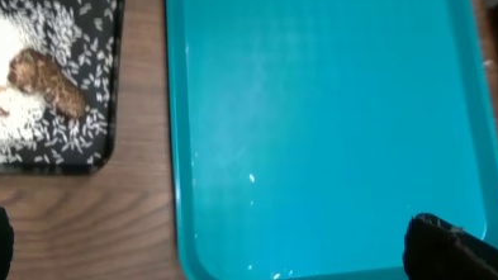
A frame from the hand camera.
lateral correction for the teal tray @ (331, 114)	right
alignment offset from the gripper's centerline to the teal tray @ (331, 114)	4.3 in to the right; 4.7 in down
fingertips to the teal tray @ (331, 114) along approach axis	10.0 in
